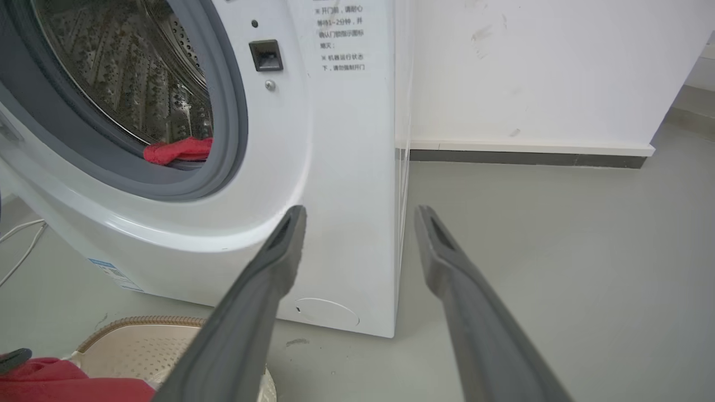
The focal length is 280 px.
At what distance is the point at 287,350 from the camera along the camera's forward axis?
50.2 cm

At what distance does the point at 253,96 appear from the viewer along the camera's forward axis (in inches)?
9.35

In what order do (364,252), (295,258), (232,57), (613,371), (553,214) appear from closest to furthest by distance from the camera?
(295,258), (232,57), (364,252), (613,371), (553,214)

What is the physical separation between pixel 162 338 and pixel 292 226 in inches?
19.25

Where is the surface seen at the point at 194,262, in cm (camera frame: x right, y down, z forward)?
(-25.0, 10.0, 42.3)

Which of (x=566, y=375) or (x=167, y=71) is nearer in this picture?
(x=566, y=375)

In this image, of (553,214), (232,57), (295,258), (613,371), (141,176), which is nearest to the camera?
(295,258)

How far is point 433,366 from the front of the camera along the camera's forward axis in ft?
1.50

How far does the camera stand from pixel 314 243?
1.073 ft

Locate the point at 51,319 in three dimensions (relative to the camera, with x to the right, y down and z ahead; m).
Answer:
(-0.699, 0.281, 0.591)

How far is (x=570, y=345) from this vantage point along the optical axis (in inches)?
17.89

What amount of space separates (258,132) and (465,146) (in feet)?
2.35

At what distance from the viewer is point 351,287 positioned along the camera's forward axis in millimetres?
382

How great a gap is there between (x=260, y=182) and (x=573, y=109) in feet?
2.67

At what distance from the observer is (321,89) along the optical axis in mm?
200

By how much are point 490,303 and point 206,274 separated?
1.555 ft

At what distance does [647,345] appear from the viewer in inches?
17.11

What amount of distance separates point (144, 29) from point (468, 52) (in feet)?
2.37

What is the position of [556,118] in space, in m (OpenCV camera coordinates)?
(0.542, -0.214, 0.728)

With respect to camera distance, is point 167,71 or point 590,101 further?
point 590,101

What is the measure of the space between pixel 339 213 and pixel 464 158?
2.293 ft

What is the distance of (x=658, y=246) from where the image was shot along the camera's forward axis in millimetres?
572

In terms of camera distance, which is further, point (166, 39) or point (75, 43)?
point (166, 39)
